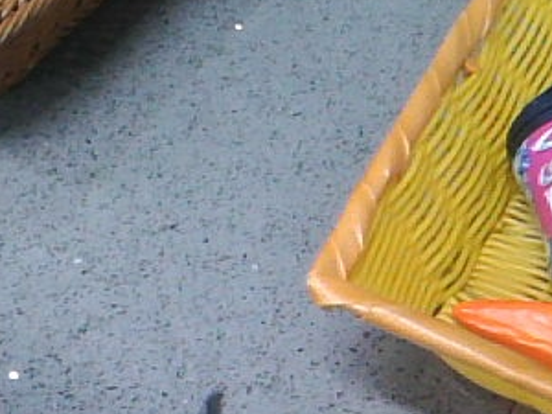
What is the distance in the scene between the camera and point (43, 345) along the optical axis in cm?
37.3

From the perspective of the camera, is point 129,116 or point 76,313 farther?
point 129,116

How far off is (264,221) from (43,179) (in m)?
0.112

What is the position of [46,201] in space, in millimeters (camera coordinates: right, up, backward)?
(-110, 3, -427)

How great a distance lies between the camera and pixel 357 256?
31.9cm

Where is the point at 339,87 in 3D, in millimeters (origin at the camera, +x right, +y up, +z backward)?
(32, 61, -476)

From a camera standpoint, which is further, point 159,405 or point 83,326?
point 83,326

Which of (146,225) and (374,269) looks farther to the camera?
(146,225)

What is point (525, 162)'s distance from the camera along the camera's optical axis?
1.261 ft

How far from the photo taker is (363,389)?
0.358 metres

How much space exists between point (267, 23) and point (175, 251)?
0.548ft

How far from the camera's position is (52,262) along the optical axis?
402 millimetres

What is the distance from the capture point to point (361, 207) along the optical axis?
0.331 metres

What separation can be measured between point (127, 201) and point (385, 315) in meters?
0.172

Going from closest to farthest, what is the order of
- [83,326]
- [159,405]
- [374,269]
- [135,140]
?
[374,269], [159,405], [83,326], [135,140]

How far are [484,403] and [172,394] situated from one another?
0.120 metres

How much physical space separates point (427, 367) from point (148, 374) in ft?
0.366

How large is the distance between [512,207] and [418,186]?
68 millimetres

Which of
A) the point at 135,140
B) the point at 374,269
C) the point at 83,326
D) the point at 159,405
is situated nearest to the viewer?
the point at 374,269

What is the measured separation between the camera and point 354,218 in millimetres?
327

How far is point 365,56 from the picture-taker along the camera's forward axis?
0.492 meters

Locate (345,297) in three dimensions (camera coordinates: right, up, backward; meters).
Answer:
(0.023, -0.030, -0.301)

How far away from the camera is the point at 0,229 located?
0.416 meters
